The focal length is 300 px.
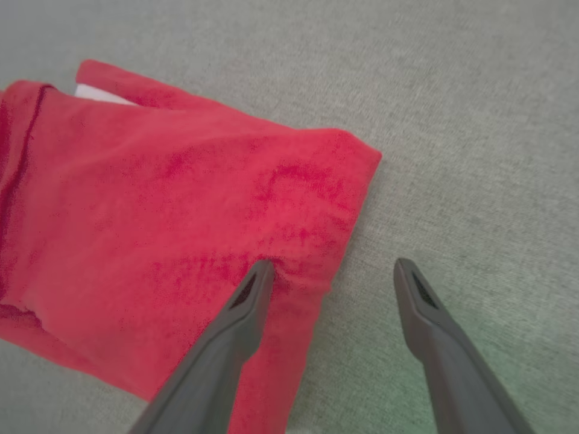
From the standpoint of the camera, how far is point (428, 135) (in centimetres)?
15.2

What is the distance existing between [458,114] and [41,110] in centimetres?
22.0

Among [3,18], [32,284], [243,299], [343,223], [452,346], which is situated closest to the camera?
[452,346]

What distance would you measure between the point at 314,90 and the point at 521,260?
0.146 m

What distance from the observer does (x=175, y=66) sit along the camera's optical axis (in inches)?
9.10

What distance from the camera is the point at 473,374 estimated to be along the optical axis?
58 millimetres

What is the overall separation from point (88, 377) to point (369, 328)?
15.9 cm

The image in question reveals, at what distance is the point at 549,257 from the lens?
116 millimetres

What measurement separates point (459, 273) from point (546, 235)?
4.4 centimetres

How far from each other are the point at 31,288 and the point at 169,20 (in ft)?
0.765

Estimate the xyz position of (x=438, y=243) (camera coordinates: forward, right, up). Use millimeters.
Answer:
(131, 69, -13)

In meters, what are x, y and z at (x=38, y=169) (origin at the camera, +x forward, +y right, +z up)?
(0.159, -0.125, 0.024)

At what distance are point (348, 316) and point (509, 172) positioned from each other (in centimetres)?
10.6

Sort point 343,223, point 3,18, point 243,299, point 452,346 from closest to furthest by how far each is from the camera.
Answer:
point 452,346, point 243,299, point 343,223, point 3,18

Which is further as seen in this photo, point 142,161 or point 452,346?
point 142,161

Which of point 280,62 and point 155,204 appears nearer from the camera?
point 155,204

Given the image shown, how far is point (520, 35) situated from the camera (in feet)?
0.543

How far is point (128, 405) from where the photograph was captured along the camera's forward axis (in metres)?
0.161

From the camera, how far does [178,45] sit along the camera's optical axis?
242mm

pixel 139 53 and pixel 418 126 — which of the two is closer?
pixel 418 126

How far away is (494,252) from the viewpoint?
123mm

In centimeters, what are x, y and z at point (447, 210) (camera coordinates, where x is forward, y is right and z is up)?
(13.5, 7.6, 0.3)

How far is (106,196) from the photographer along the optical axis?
0.142 metres
